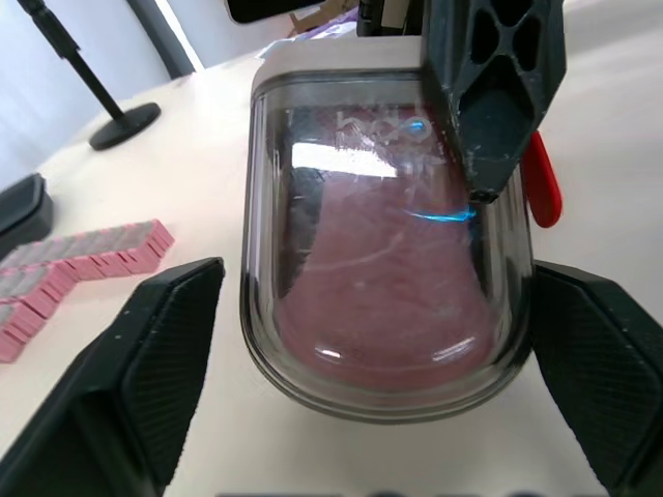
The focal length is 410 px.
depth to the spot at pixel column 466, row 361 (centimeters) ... 8
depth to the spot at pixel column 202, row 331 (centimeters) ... 9
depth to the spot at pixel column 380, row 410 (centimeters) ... 8
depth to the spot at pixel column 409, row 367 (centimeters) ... 8
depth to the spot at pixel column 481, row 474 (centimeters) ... 11
